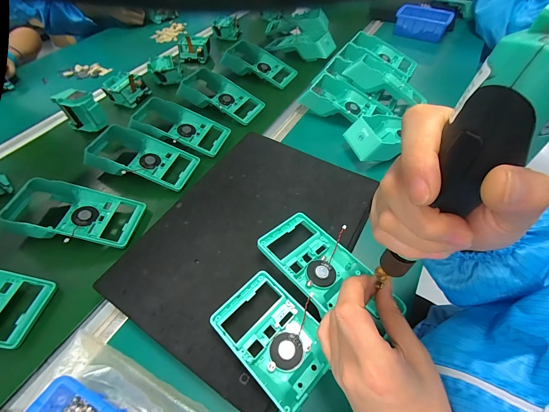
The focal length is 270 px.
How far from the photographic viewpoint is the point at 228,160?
0.452 metres

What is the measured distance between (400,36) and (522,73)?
877 mm

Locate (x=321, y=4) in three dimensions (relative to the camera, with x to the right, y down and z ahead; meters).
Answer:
(0.144, -0.616, 0.814)

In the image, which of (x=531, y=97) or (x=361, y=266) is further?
(x=361, y=266)

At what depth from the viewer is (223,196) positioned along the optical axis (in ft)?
1.352

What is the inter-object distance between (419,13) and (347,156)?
2.011 ft

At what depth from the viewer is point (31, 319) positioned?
0.336 m

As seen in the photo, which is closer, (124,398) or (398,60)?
(124,398)

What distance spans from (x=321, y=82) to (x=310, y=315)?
1.605ft

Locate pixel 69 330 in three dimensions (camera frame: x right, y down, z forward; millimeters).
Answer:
(-254, 154, 339)

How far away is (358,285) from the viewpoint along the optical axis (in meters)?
0.198

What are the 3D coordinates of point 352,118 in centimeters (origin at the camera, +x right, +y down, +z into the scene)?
(15.2, -16.9, 51.7)

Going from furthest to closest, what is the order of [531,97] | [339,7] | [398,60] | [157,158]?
[339,7] → [398,60] → [157,158] → [531,97]

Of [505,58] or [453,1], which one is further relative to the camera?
[453,1]

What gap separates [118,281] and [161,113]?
0.368 metres

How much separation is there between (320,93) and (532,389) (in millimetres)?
572

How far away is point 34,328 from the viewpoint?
0.339 meters

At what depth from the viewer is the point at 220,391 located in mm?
268

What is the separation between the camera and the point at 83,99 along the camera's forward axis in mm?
515

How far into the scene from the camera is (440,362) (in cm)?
23.3

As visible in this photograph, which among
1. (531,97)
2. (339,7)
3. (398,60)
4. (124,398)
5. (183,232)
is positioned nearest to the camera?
(531,97)

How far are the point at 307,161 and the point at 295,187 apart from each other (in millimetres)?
62

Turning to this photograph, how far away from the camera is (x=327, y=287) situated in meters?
0.313
